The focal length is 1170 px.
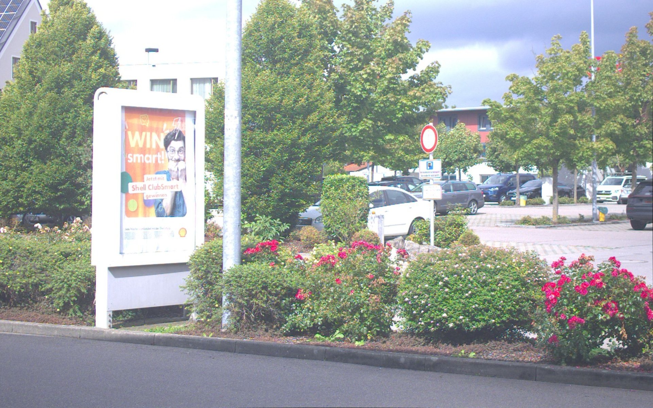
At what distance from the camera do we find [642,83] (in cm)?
4283

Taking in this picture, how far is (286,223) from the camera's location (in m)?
26.8

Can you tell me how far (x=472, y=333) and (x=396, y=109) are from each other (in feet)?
69.1

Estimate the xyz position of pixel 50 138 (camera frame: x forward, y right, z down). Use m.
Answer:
(31.97, -7.50, -1.67)

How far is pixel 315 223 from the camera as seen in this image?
28617 mm

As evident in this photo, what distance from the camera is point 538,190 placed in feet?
209

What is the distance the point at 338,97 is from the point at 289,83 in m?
1.32

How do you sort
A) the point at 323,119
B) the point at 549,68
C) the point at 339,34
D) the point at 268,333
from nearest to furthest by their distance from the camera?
1. the point at 268,333
2. the point at 323,119
3. the point at 339,34
4. the point at 549,68

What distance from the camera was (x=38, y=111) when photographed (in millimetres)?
32363

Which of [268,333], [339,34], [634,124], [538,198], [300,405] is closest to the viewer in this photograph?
[300,405]

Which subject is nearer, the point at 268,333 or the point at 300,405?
the point at 300,405

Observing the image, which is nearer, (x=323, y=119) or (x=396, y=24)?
(x=323, y=119)

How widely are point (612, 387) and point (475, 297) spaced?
1.63 metres

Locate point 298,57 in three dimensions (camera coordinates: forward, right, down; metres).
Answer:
(26.91, -0.60, -3.26)

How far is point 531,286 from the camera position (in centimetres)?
1028

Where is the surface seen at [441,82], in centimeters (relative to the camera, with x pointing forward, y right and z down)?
(3117, 313, -312)

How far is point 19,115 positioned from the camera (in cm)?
3307

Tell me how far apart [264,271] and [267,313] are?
439 millimetres

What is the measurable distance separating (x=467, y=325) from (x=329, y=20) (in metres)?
21.6

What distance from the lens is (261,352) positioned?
10.8 m

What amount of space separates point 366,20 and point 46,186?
995 cm

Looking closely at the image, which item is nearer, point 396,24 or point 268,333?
point 268,333

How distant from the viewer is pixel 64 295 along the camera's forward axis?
13651 mm
